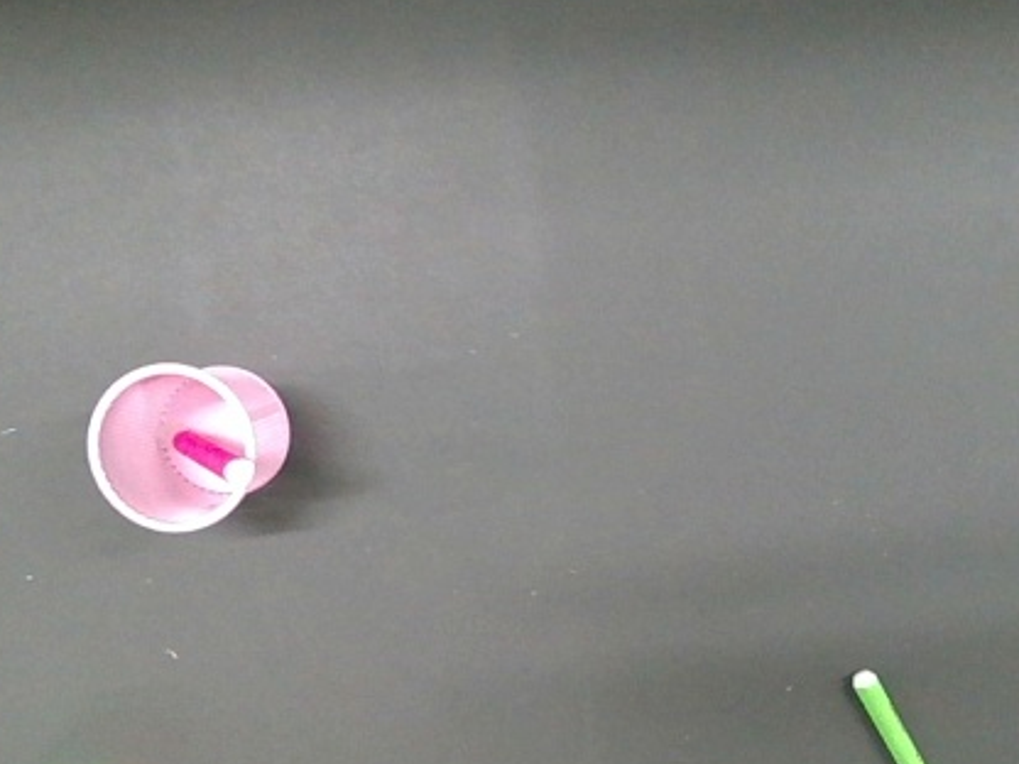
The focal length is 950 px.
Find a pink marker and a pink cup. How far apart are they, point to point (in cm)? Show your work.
Pink marker: pixel (209, 456), depth ≈ 59.0 cm
Pink cup: pixel (270, 417), depth ≈ 56.2 cm
Offset in the image plane ≈ 5.0 cm
Depth offset = 59.0 - 56.2 = 2.8 cm
Straight-line distance = √(offset in the image plane² + depth offset²) = √(5.0² + 2.8²) = 5.7 cm
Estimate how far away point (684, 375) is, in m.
0.583
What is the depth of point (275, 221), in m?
0.577
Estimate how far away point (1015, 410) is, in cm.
57.9
